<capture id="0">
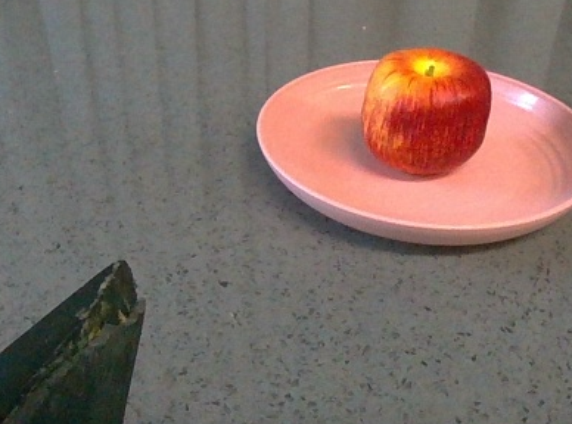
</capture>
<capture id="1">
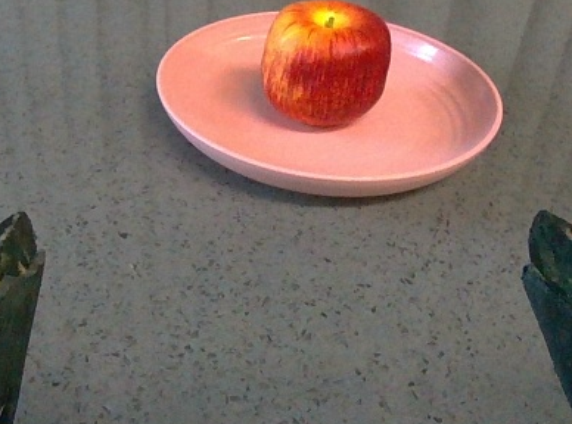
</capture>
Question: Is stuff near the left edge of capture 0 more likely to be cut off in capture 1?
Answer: Yes

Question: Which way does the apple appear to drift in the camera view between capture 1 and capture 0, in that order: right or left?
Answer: Right

